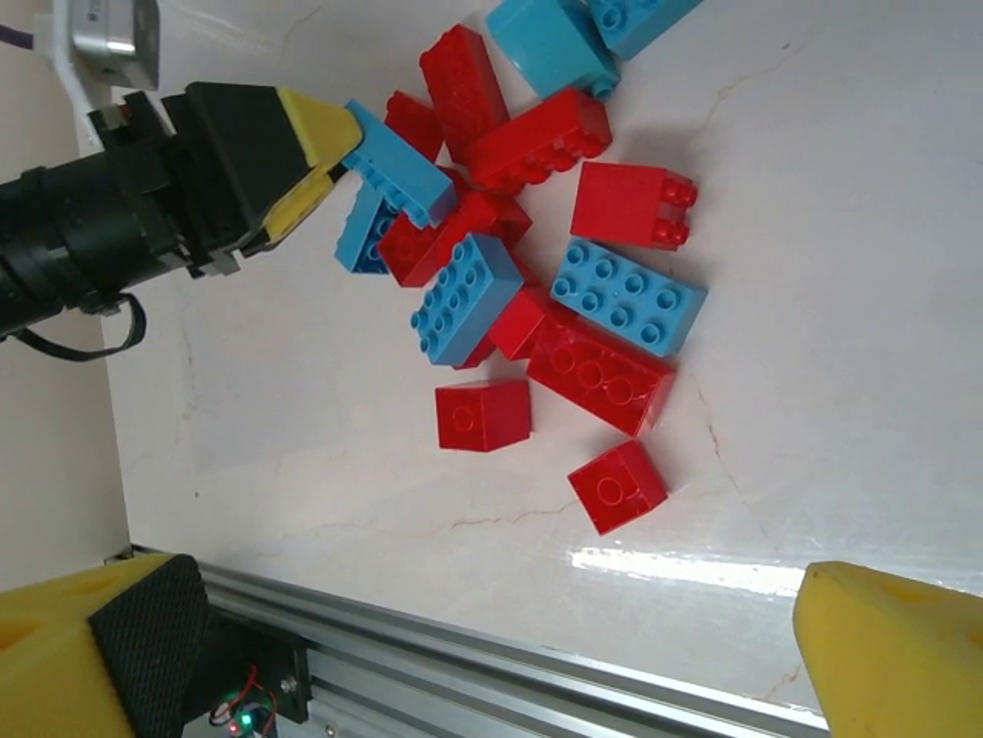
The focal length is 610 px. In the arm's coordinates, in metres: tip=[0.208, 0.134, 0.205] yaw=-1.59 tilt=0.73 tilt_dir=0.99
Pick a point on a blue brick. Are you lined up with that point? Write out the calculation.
Blue brick: at (633, 300)
Where the gripper would land if it went straight down: (782, 413)
Gap right in the picture: about -0.059 m
Gap up in the picture: about 0.047 m
Picture right, in the arm's axes = (cos(yaw), sin(yaw)) = (cos(-1.59), sin(-1.59)) = (-0.019, -1.000)
Picture up, in the arm's axes = (-sin(yaw), cos(yaw)) = (1.000, -0.019)
Move = gap right * picture right + gap up * picture up = -0.059 * (-0.019, -1.000) + 0.047 * (1.000, -0.019) = (0.048, 0.058) m
Goal = tip + move = (0.208, 0.134) + (0.048, 0.058) = (0.256, 0.192) m
Length of the move = sqrt(0.048^2 + 0.058^2) = 0.075 m
Lined up (within 0.02 m)? 0.075 >= 0.02, so no
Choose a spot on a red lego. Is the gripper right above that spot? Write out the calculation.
Red lego: at (633, 206)
Where the gripper would land if it went straight down: (782, 413)
Gap right in the picture: about -0.054 m
Gap up in the picture: about 0.085 m
Picture right, in the arm's axes = (cos(yaw), sin(yaw)) = (cos(-1.59), sin(-1.59)) = (-0.019, -1.000)
Picture up, in the arm's axes = (-sin(yaw), cos(yaw)) = (1.000, -0.019)
Move = gap right * picture right + gap up * picture up = -0.054 * (-0.019, -1.000) + 0.085 * (1.000, -0.019) = (0.086, 0.052) m
Goal = tip + move = (0.208, 0.134) + (0.086, 0.052) = (0.294, 0.186) m
Length of the move = sqrt(0.086^2 + 0.052^2) = 0.100 m
Lined up (within 0.02 m)? 0.100 >= 0.02, so no
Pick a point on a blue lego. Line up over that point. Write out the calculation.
Blue lego: at (418, 191)
Where the gripper would land if it went straight down: (782, 413)
Gap right in the picture: about -0.160 m
Gap up in the picture: about 0.100 m
Picture right, in the arm's axes = (cos(yaw), sin(yaw)) = (cos(-1.59), sin(-1.59)) = (-0.019, -1.000)
Picture up, in the arm's axes = (-sin(yaw), cos(yaw)) = (1.000, -0.019)
Move = gap right * picture right + gap up * picture up = -0.160 * (-0.019, -1.000) + 0.100 * (1.000, -0.019) = (0.103, 0.158) m
Goal = tip + move = (0.208, 0.134) + (0.103, 0.158) = (0.311, 0.292) m
Length of the move = sqrt(0.103^2 + 0.158^2) = 0.189 m
Already lined up (within 0.02 m)? 0.189 >= 0.02, so no
